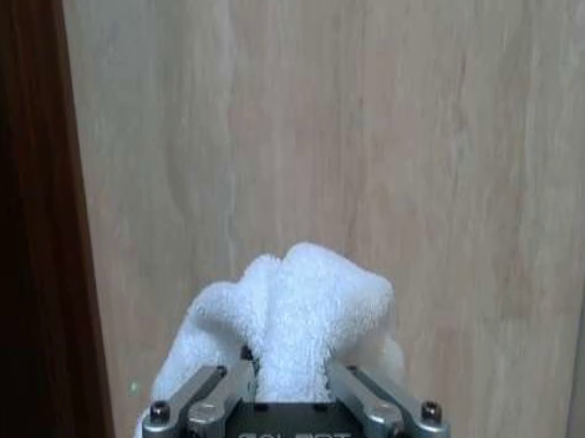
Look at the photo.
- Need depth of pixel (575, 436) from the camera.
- Roughly 0.431 m
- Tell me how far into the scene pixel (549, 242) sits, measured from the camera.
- Roughly 0.409 m
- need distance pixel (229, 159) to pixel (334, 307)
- Roughly 0.206 m
